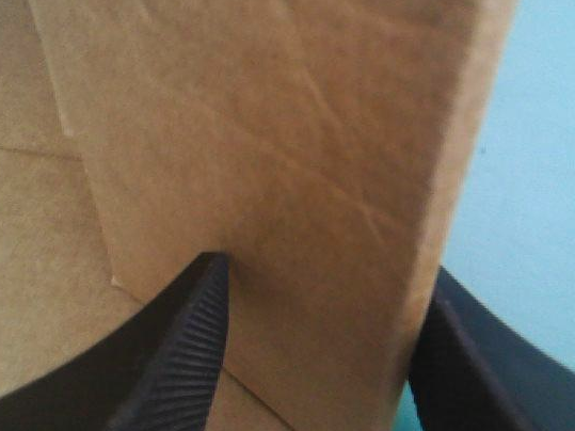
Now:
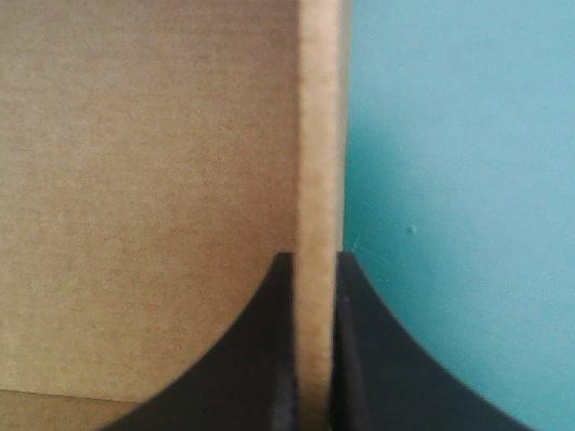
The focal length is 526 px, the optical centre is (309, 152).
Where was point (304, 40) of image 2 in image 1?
moved
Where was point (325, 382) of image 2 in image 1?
on the gripper
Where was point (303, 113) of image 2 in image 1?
moved
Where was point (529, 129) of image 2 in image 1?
out of view
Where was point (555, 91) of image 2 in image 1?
out of view
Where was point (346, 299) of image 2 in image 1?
on the gripper
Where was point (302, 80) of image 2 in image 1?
moved
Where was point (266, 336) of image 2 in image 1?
on the gripper
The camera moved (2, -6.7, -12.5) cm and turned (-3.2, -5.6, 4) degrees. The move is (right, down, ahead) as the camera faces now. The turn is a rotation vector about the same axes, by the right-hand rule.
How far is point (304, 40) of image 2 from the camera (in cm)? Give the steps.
In image 1: it moved, so can't triangulate
Depth by eye ~ 6.7 cm
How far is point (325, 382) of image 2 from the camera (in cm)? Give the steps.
In image 1: it moves with the camera, so can't triangulate
Depth by eye ~ 8.5 cm
